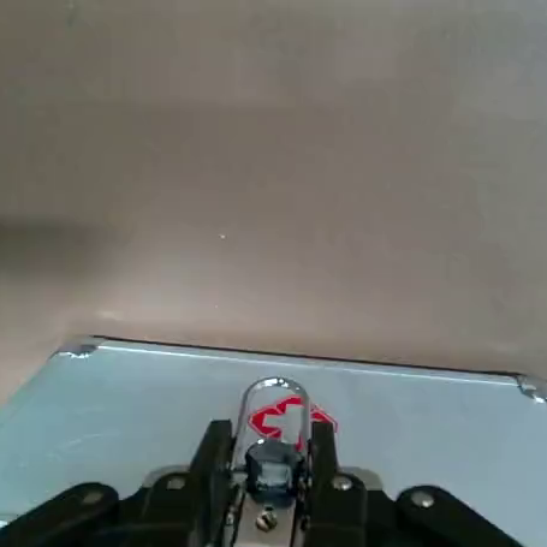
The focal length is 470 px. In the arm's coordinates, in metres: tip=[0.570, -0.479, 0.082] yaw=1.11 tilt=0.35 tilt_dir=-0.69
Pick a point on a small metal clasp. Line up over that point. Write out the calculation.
Small metal clasp: at (271, 402)
Going straight down, the gripper lands at: (275, 436)
Gap right in the picture ≈ -0.005 m
Gap up in the picture ≈ -0.008 m (measured parallel to the ground, though from here the point appears above the landing spot)
Picture right, in the arm's axes = (cos(yaw), sin(yaw)) = (cos(1.11), sin(1.11)) = (0.445, 0.896)
Picture up, in the arm's axes = (-sin(yaw), cos(yaw)) = (-0.896, 0.445)
Move = gap right × picture right + gap up × picture up = -0.005 × (0.445, 0.896) + (-0.008) × (-0.896, 0.445) = (0.005, -0.008) m
Goal = tip + move = (0.570, -0.479) + (0.005, -0.008) = (0.575, -0.487) m
Length of the move = √(0.005² + (-0.008)²) = 0.009 m
Lined up before the move (within 0.02 m)? 0.009 < 0.02, so yes
